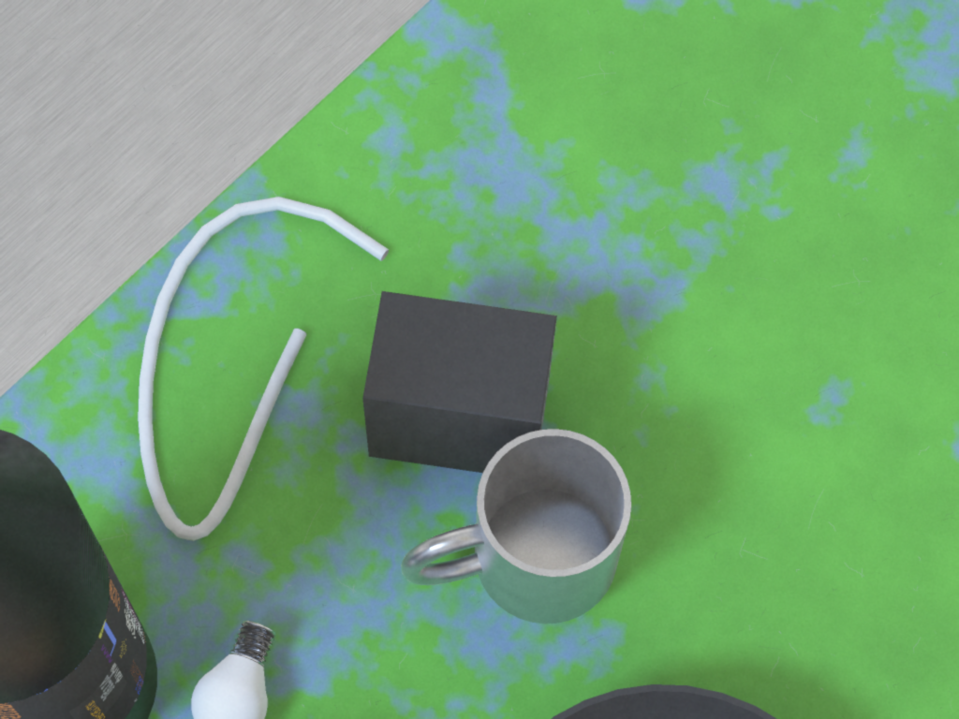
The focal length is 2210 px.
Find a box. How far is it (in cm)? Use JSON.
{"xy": [454, 380], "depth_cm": 98.3}
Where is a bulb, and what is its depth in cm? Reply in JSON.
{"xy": [236, 679], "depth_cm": 98.6}
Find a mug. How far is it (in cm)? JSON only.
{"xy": [540, 524], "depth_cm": 104.3}
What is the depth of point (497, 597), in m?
1.021
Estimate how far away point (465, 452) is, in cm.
103.0
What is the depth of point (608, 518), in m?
1.028
